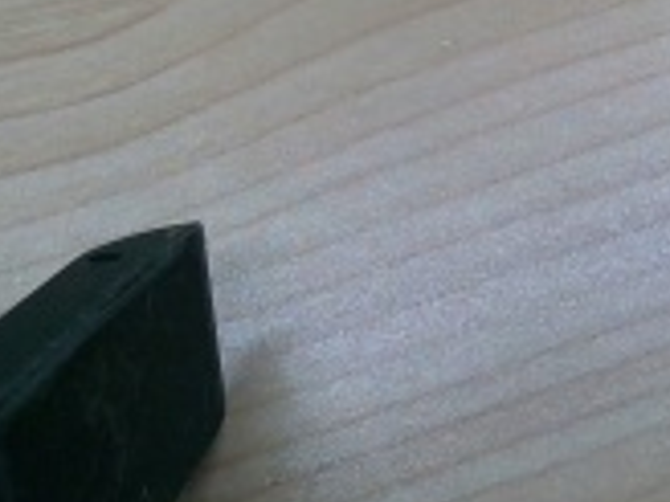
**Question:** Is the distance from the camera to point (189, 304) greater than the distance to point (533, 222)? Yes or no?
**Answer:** No.

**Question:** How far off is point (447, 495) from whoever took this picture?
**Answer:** Approximately 9.7 cm.

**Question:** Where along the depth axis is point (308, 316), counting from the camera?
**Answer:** Approximately 10.9 cm.

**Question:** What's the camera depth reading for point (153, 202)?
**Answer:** Approximately 11.9 cm.

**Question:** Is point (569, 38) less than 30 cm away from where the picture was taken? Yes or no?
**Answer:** Yes.

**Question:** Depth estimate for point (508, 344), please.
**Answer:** Approximately 10.3 cm.

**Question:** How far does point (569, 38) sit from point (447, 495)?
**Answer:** Approximately 6.4 cm.

